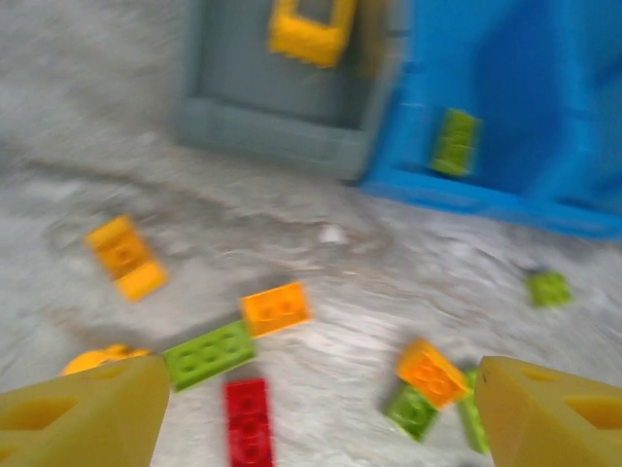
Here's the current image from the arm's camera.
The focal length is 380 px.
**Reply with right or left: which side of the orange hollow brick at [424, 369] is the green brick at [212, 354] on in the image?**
left

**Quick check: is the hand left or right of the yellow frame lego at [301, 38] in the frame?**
right

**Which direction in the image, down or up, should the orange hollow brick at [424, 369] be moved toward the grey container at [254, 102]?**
up

